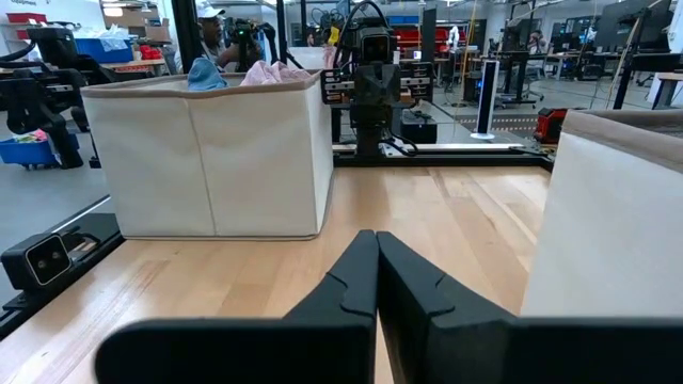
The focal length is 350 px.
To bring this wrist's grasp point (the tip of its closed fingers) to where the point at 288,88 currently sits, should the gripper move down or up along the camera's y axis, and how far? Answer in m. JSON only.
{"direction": "up", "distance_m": 0.147}

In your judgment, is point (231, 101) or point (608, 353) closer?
point (608, 353)

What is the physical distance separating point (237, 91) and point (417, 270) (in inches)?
15.75

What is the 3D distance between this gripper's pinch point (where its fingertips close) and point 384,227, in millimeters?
404

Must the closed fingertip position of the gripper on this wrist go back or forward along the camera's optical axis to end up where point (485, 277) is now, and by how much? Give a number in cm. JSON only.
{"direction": "forward", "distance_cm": 28.1}

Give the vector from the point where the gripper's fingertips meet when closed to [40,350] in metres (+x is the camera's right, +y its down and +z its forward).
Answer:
(-0.276, 0.122, 0.199)

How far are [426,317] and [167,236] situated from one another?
0.525 m

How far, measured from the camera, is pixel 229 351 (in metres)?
0.034

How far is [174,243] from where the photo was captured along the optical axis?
489 mm

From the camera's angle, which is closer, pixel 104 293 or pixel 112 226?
pixel 104 293

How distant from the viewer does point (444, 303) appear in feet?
0.207

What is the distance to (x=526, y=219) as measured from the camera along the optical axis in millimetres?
521

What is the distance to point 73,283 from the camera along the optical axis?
412 millimetres

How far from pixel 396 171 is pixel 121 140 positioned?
0.507 meters

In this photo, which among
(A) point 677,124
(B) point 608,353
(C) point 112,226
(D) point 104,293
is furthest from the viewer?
(C) point 112,226

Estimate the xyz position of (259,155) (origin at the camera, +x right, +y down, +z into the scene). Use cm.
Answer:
(-10.2, -5.1, 46.0)

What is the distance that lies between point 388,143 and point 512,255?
0.415 m

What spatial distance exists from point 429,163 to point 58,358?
26.54 inches

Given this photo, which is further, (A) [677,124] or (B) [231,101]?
(B) [231,101]

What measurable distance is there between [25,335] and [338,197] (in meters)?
0.438

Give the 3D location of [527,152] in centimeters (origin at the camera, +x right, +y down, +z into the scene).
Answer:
(43.1, -9.4, 78.1)

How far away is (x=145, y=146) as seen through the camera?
462 millimetres

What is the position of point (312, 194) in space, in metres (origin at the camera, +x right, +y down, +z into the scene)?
(-0.034, 0.001, 0.477)

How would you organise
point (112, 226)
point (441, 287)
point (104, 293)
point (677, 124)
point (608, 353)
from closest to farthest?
point (608, 353), point (441, 287), point (677, 124), point (104, 293), point (112, 226)

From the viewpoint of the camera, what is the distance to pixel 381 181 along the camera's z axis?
27.12 inches

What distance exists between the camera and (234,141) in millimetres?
454

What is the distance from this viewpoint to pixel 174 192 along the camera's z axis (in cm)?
48.8
